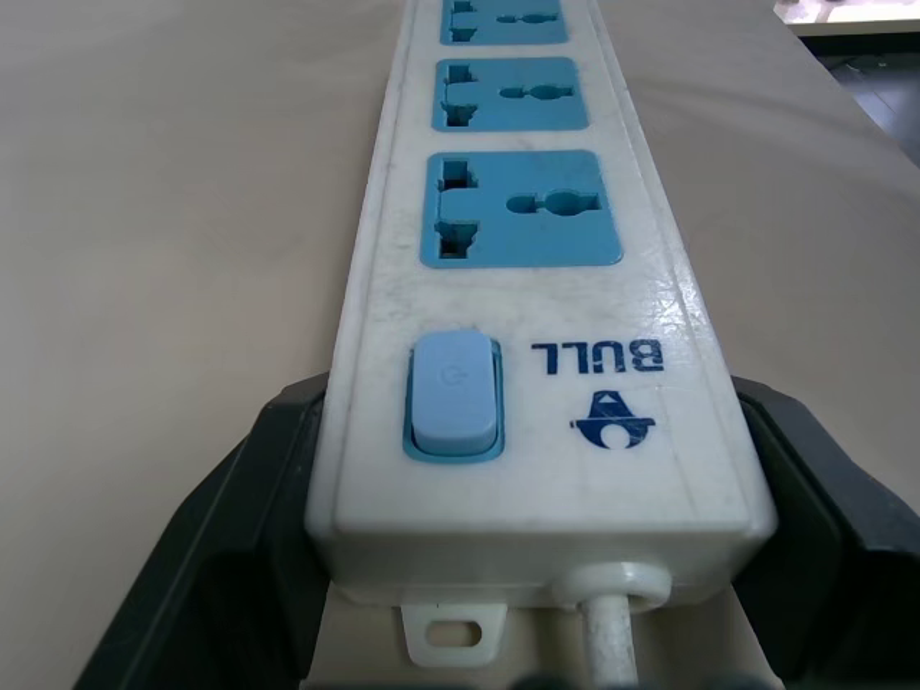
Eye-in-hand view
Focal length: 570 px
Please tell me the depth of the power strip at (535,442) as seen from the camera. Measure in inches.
I'd say 2.7in.
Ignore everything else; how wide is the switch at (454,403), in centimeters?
1.0cm or so.
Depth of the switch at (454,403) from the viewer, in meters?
Maybe 0.069m.
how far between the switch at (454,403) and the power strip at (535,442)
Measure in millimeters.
11mm
